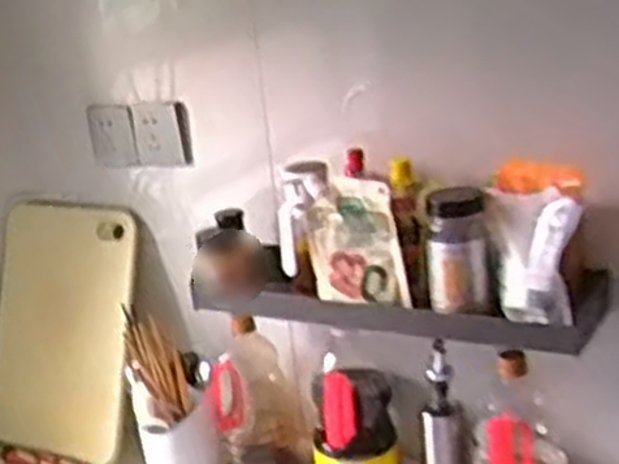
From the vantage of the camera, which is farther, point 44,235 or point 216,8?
point 216,8

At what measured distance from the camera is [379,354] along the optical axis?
1278 millimetres

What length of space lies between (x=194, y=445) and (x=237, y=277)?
0.251 meters

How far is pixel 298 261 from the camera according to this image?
1.200 meters

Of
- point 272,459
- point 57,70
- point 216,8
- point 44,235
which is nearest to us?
point 272,459

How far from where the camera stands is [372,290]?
1.157 m

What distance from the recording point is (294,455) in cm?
137.4

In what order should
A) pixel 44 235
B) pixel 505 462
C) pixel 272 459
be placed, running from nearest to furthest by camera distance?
1. pixel 505 462
2. pixel 272 459
3. pixel 44 235

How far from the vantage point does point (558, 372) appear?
4.015 ft

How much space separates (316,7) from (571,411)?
1.059 m

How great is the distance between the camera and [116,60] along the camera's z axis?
2.109m

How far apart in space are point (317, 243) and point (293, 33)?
3.230 feet

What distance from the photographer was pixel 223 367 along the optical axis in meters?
1.345

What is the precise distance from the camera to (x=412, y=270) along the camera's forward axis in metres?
1.191

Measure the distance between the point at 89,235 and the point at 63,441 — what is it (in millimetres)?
344

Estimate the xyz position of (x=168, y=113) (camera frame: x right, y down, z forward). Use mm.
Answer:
(-199, -167, 1381)

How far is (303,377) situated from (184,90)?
846mm

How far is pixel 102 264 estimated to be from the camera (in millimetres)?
1499

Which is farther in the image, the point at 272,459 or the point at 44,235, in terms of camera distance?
the point at 44,235

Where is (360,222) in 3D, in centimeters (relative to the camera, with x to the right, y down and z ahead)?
(5.8, -1.0, 114.0)

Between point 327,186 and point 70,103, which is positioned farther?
point 70,103

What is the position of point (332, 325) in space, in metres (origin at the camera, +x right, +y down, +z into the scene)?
(0.028, 0.116, 1.230)
